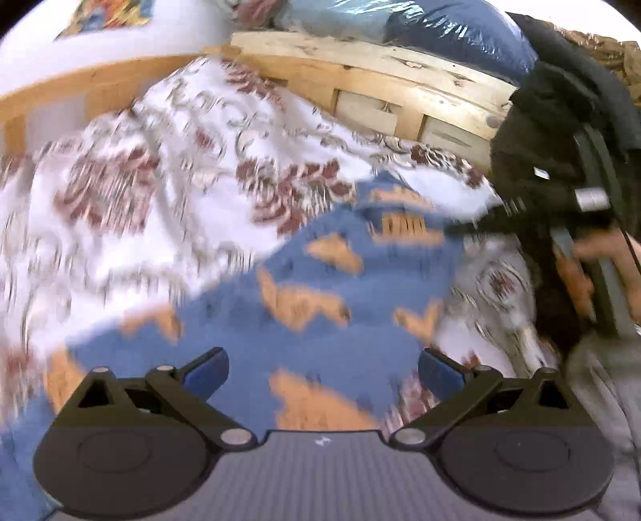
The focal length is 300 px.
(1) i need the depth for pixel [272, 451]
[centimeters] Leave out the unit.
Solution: 5.3
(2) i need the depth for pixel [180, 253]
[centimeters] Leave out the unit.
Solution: 27.2
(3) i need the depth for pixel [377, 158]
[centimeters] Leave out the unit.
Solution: 40.1
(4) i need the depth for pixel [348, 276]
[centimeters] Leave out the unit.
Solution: 28.9
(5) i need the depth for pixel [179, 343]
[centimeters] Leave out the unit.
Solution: 19.1
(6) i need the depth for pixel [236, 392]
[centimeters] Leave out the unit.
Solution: 18.4
